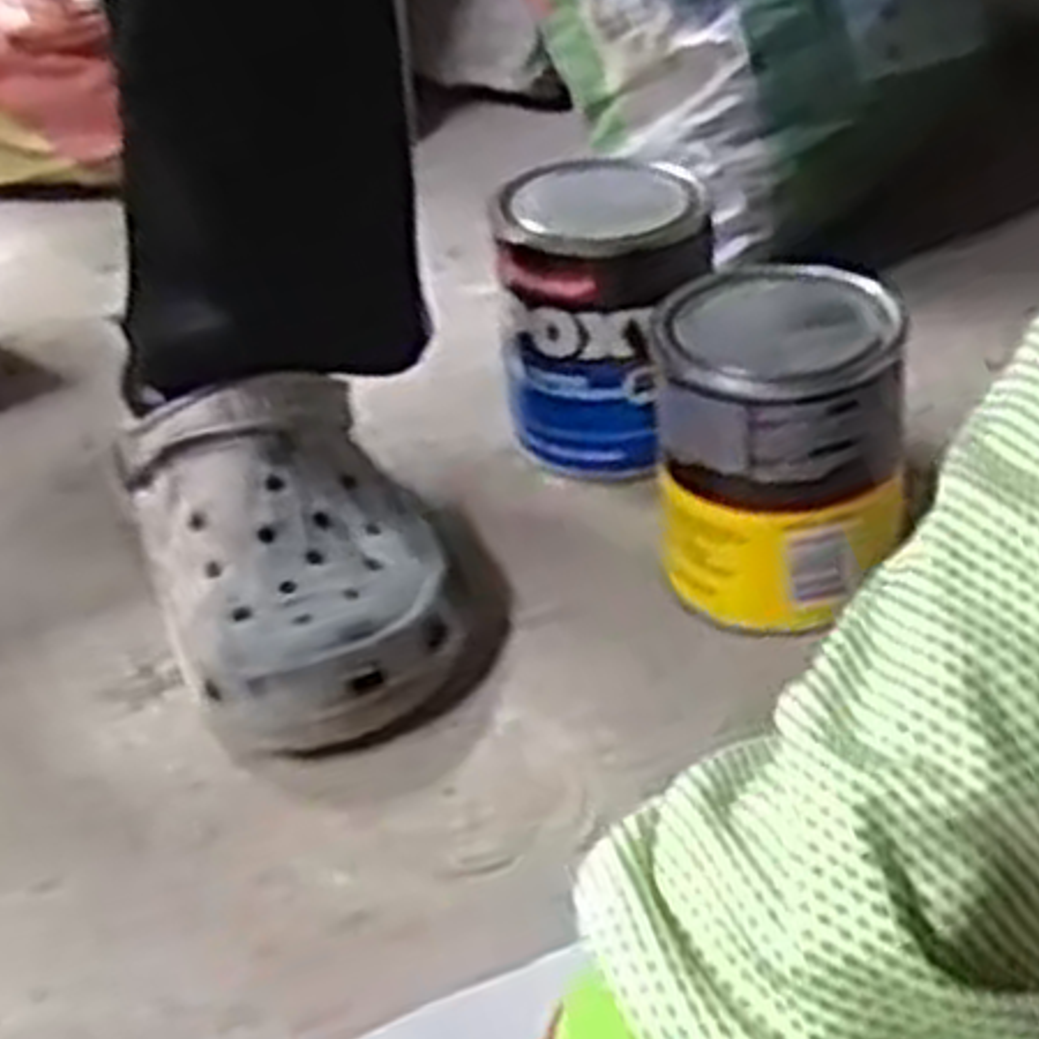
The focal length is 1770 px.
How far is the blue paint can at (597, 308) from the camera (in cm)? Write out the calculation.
Opposite edges: (601, 157), (601, 481)
Real span: about 15.7 cm
Span in the image = 481 - 157 = 324 px
Distance = focal length * real span / span in the image = 1770 * 15.7 / 324 = 85.8 cm
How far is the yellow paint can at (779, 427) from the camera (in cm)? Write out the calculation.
Opposite edges: (772, 263), (772, 636)
Real span: about 15.9 cm
Span in the image = 636 - 263 = 373 px
Distance = focal length * real span / span in the image = 1770 * 15.9 / 373 = 75.5 cm
